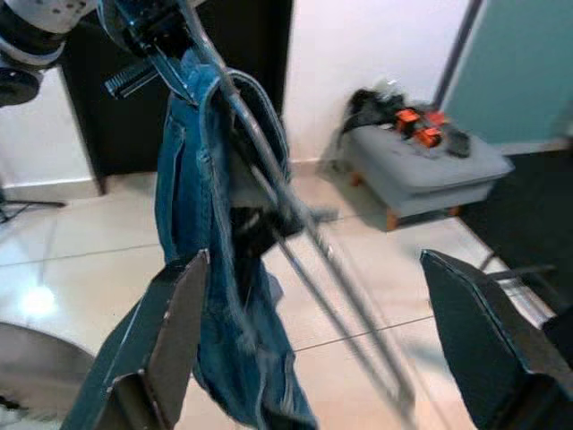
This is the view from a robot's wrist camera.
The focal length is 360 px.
| more distant: the surface at (439,319) or the surface at (104,358) | The surface at (439,319). |
| closer to viewer the surface at (38,19) vs the surface at (462,382) | The surface at (462,382). |
| depth at the surface at (521,332) | 7.5 centimetres. |
| lens-to-surface at (484,406) distance | 7.7 centimetres. |
| camera depth of the surface at (170,272) | 9.3 centimetres. |
| the surface at (38,19) → the surface at (484,406) length | 39.0 centimetres. |
